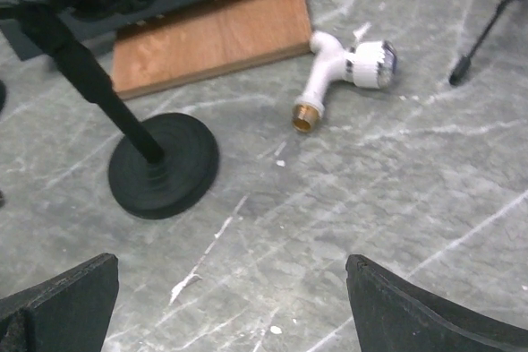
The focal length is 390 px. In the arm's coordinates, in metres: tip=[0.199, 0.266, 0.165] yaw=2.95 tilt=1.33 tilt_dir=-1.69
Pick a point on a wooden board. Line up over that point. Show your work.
Wooden board: at (225, 36)
Spot straight below the gripper: (294, 327)
Error right in the image ≈ -0.055 m
Error up in the image ≈ 0.297 m
Image right, in the arm's axes = (cos(yaw), sin(yaw)) = (cos(2.95), sin(2.95)) = (-0.982, 0.190)
Image up, in the arm's axes = (-sin(yaw), cos(yaw)) = (-0.190, -0.982)
Move = error right × image right + error up × image up = -0.055 × (-0.982, 0.190) + 0.297 × (-0.190, -0.982) = (-0.002, -0.302) m
Target = tip + move = (0.199, 0.266) + (-0.002, -0.302) = (0.197, -0.036) m
Length of the move = √((-0.002)² + (-0.302)²) = 0.302 m
Lined up before the move (within 0.02 m)? 0.302 ≥ 0.02, so no
